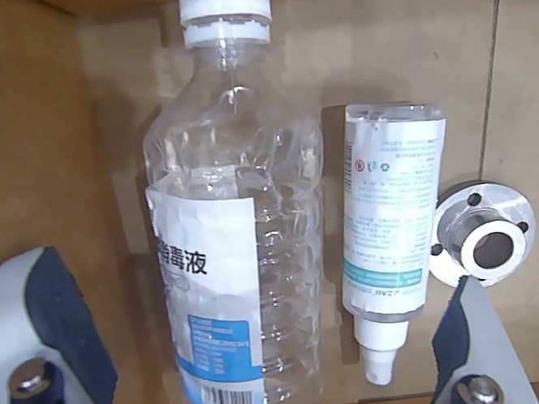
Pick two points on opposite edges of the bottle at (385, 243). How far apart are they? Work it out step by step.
True size: about 3.6 cm
Edge pixels: (344, 242), (429, 245)
Size in the image = sqrt((429 - 344)^2 + (245 - 242)^2) = 85 px
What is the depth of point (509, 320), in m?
0.223
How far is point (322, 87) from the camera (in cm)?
17.8
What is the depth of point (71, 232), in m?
0.159
